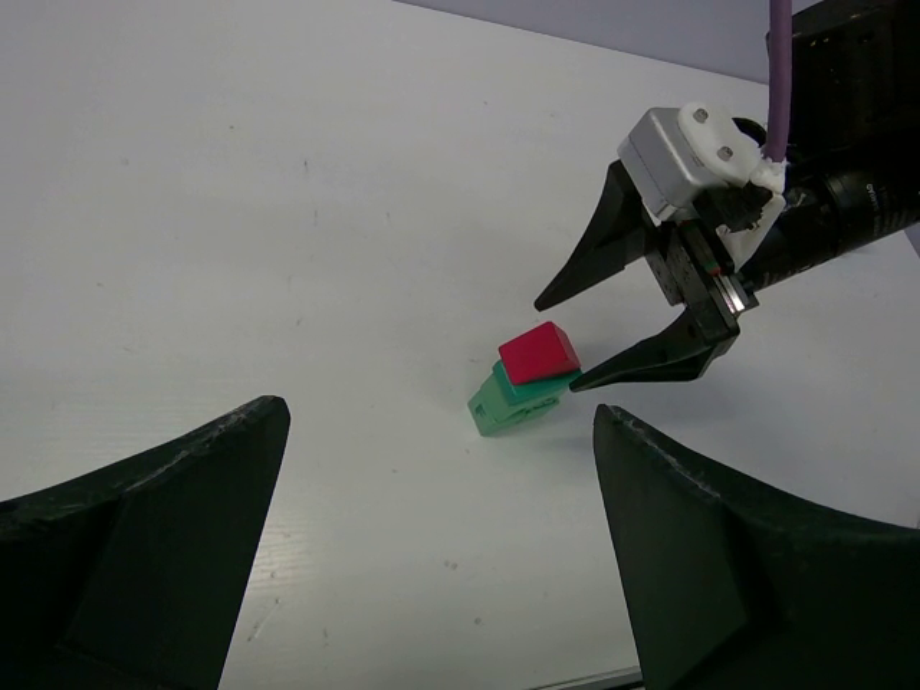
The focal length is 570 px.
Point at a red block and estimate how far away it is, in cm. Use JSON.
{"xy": [541, 352], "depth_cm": 37.1}
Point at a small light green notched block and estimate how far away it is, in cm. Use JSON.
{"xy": [503, 403], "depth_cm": 39.5}
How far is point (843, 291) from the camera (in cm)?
67.0
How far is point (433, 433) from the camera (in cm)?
43.0
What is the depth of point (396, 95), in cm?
57.7
